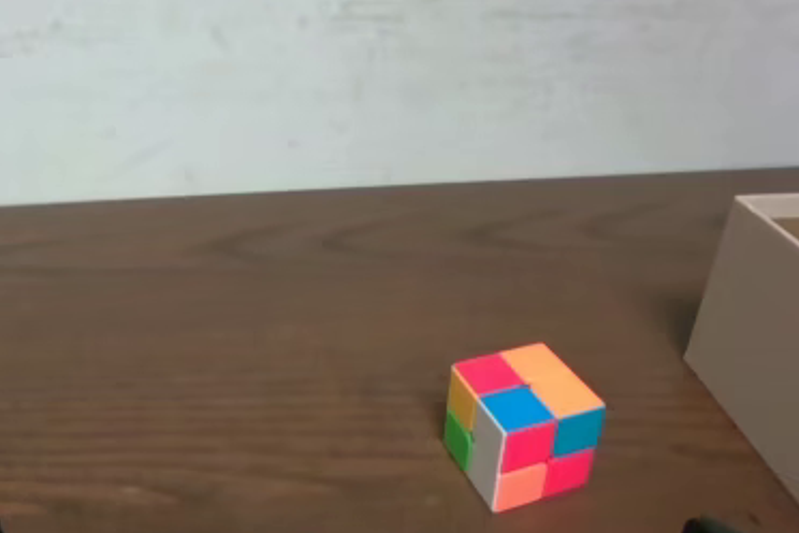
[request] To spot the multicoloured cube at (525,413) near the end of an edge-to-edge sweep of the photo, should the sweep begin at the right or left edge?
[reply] left
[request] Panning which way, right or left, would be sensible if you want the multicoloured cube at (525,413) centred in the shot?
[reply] right
